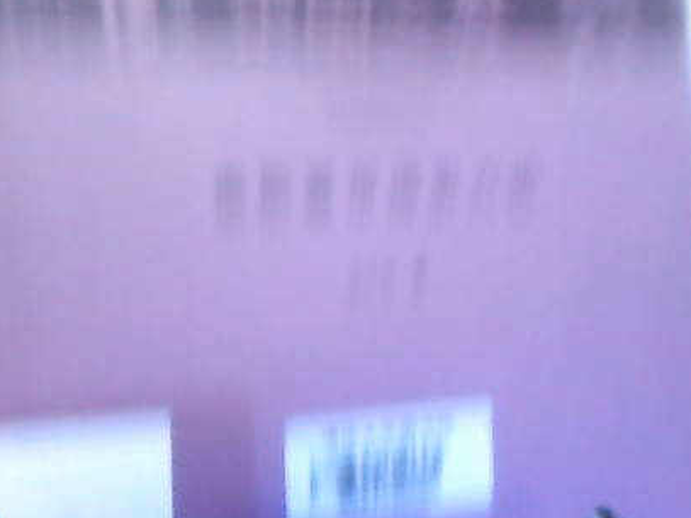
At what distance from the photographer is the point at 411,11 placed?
0.144m

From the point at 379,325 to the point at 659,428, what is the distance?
6.7 centimetres

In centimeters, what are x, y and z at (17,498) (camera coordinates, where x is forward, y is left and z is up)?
(13.8, 5.6, -4.1)

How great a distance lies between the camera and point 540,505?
0.525ft

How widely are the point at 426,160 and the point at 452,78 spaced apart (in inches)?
0.65

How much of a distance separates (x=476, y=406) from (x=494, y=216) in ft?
0.125

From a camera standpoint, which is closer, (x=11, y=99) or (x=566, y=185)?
(x=11, y=99)

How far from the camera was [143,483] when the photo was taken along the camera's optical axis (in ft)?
0.465

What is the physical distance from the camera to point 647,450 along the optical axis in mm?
166

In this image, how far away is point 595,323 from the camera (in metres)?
0.160

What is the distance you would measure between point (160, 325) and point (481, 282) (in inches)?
2.43

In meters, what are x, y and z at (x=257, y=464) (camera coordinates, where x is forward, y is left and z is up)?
(0.146, 0.016, -0.038)

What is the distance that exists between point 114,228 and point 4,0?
4.2 cm

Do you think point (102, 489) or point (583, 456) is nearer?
point (102, 489)

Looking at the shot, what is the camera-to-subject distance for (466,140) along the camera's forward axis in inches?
5.86

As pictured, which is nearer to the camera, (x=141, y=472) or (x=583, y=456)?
(x=141, y=472)

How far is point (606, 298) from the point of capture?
6.31 inches

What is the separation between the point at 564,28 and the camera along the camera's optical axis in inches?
5.97

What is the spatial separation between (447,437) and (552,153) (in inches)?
2.38

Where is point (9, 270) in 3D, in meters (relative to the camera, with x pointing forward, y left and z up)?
(0.135, 0.058, -0.002)

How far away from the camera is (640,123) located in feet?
0.519
